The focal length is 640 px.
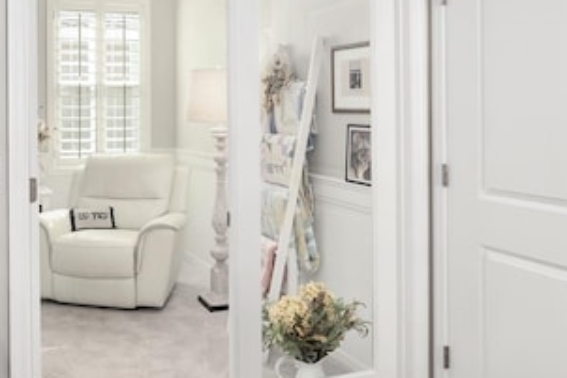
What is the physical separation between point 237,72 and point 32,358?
4.08 feet

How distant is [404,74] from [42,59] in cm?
345

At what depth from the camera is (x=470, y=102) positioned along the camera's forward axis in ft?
8.46

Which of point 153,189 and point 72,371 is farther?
point 153,189

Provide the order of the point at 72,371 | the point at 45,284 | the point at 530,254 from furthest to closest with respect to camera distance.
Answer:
the point at 45,284, the point at 72,371, the point at 530,254

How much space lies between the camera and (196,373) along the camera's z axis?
3322 mm

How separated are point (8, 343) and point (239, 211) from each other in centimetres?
95

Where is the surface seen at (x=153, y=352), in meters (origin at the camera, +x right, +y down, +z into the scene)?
(-0.72, 0.88, 3.54)

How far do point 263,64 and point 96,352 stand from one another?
1.94m

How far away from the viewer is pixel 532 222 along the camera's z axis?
2403 mm

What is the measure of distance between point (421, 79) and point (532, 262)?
79 cm

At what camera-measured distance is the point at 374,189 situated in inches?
109

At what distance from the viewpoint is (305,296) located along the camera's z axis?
2.71 meters

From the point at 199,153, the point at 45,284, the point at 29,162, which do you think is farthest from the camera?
the point at 199,153

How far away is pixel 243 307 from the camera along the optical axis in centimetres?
257

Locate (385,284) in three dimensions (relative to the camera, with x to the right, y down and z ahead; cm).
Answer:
(40, 38, 283)

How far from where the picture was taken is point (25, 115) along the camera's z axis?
197cm

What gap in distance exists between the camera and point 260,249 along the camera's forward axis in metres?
2.57

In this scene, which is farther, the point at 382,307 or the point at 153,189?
the point at 153,189

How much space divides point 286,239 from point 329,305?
1.11 ft

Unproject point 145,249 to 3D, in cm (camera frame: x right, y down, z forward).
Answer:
(-90, 39, 414)

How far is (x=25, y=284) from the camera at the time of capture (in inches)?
79.8

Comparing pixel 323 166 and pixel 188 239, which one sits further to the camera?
pixel 188 239
